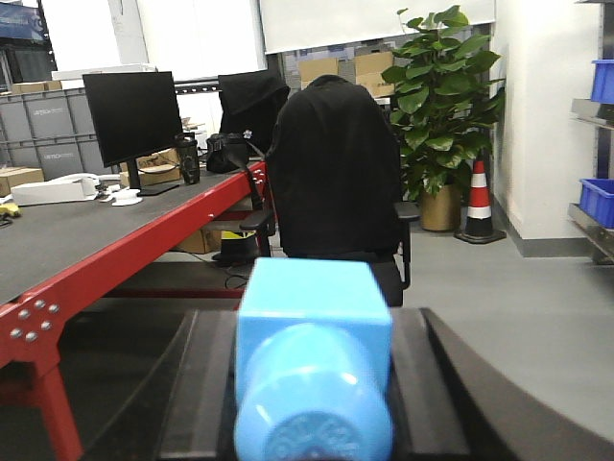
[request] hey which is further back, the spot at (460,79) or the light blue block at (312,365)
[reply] the spot at (460,79)
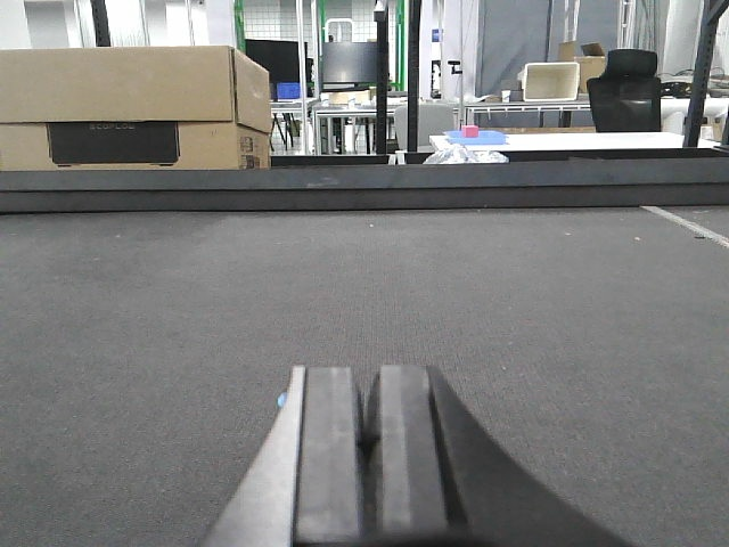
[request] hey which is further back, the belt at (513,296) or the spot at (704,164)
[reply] the spot at (704,164)
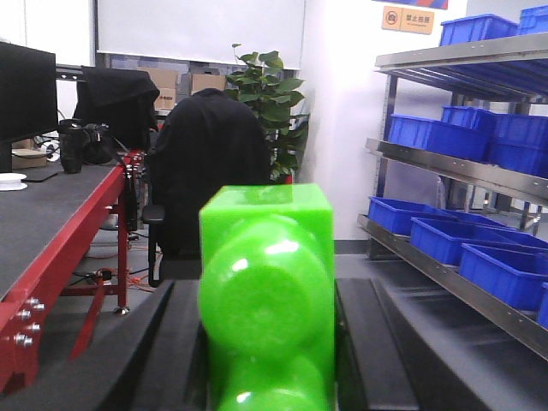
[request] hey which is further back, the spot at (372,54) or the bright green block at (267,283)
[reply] the spot at (372,54)
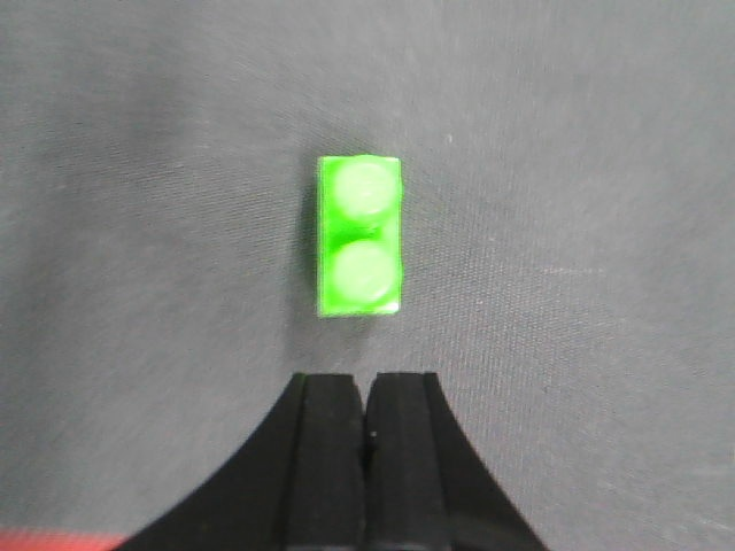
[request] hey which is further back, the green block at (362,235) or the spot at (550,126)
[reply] the spot at (550,126)
